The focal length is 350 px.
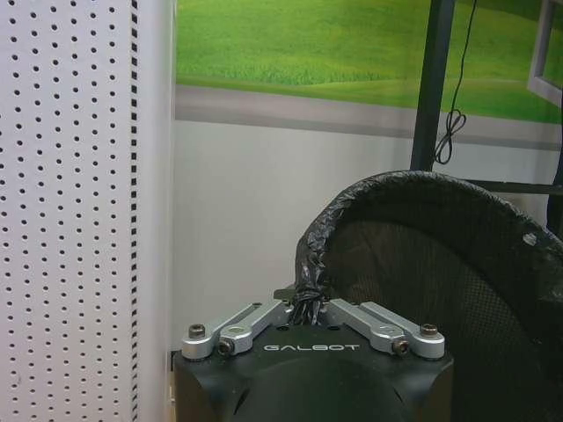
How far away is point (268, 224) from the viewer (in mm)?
955

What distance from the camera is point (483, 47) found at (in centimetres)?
101.0

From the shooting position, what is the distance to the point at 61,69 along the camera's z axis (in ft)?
1.093

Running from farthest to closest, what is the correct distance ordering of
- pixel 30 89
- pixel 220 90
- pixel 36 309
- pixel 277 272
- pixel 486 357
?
1. pixel 277 272
2. pixel 220 90
3. pixel 36 309
4. pixel 30 89
5. pixel 486 357

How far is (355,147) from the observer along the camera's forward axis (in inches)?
38.30

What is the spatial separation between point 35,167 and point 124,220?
3.85 inches

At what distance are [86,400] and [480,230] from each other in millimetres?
452

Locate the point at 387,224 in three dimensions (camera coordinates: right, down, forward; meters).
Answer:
(0.087, 0.007, 0.288)

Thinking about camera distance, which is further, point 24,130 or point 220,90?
point 220,90

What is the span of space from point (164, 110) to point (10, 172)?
0.163 m

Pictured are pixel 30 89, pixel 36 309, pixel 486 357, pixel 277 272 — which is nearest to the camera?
pixel 486 357

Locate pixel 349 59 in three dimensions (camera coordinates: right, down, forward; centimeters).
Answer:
(17.7, -42.3, 92.5)

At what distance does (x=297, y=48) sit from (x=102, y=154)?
68.6cm

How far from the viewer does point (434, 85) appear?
0.847 metres

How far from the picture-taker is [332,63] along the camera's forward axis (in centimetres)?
91.6

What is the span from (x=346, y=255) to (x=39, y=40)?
348 mm

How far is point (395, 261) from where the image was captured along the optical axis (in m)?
0.291

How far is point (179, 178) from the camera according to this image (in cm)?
86.4

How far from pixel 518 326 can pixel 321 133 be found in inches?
29.37

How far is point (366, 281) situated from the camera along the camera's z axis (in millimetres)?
281

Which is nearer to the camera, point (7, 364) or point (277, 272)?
point (7, 364)

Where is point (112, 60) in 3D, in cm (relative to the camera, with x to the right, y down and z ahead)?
(-17.4, -15.8, 34.6)

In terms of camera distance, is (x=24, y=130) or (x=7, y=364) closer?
(x=24, y=130)
